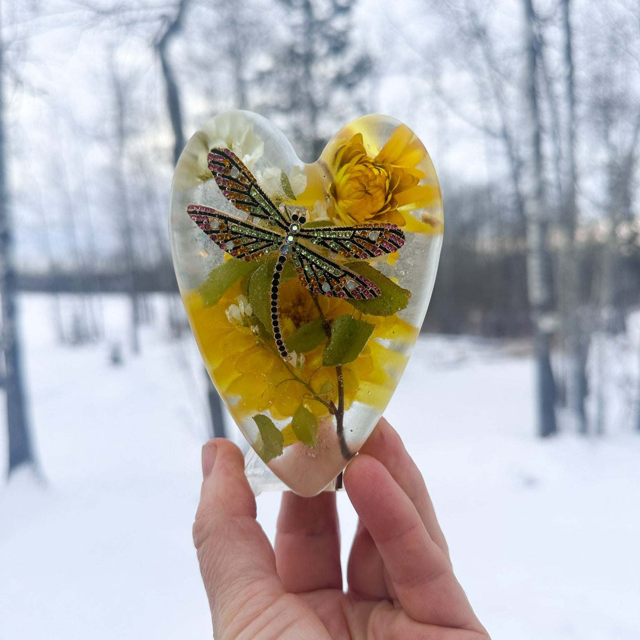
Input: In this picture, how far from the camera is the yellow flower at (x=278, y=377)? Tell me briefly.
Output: It's 22.2 cm away.
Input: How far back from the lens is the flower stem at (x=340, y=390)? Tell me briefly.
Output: Roughly 22.2 cm from the viewpoint.
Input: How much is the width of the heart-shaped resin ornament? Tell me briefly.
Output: My estimate is 7.7 cm.
